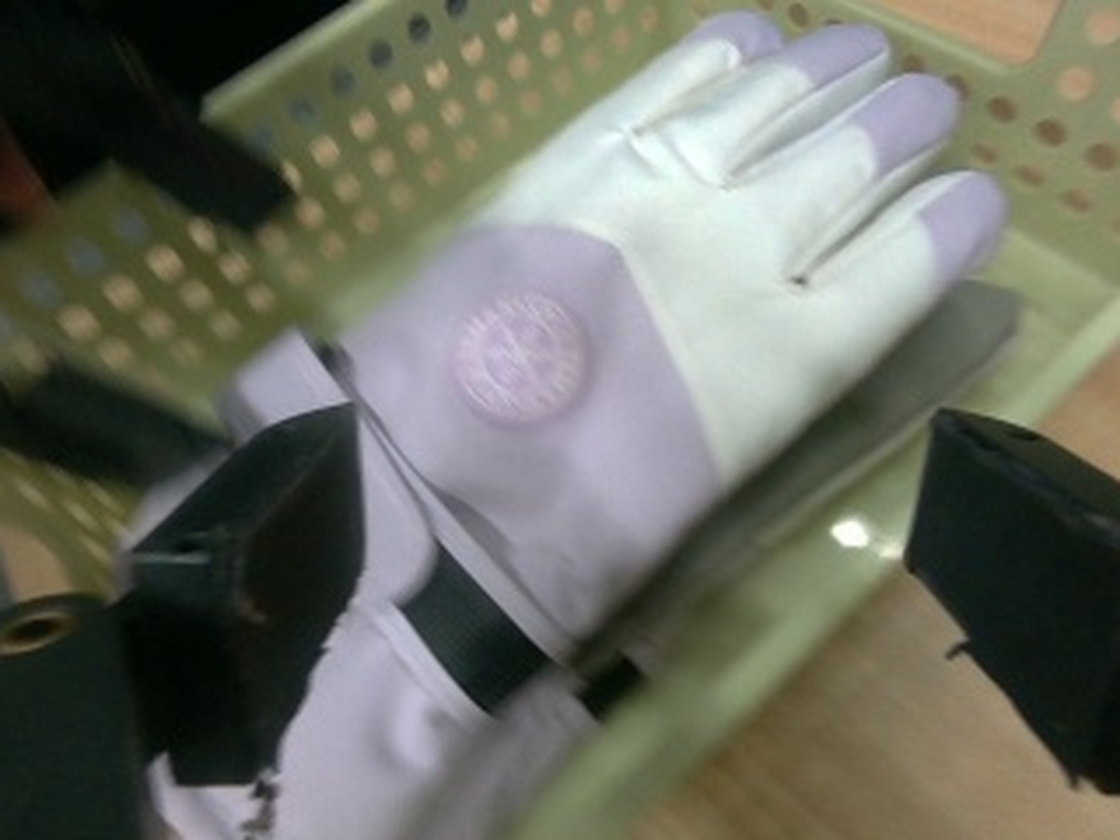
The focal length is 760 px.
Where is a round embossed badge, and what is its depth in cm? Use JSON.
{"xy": [519, 348], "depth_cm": 16.5}
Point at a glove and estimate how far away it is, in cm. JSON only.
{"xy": [680, 288], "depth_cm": 16.8}
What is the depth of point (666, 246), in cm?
17.1
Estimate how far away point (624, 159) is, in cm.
18.0
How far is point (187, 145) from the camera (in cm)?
18.5
